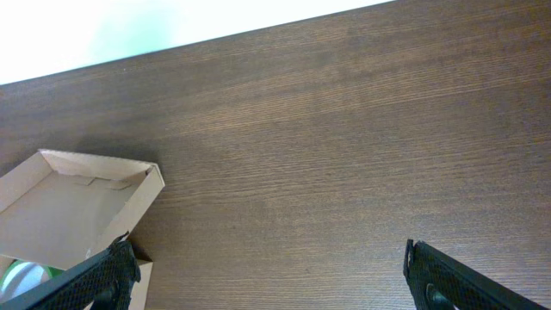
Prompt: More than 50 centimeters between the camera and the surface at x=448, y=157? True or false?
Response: False

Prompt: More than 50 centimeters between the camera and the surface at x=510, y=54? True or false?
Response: False

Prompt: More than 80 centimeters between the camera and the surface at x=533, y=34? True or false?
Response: False

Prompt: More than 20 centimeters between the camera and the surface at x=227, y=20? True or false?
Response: True

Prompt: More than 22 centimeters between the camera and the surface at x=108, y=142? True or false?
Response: True

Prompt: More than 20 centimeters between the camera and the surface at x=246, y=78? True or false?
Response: True

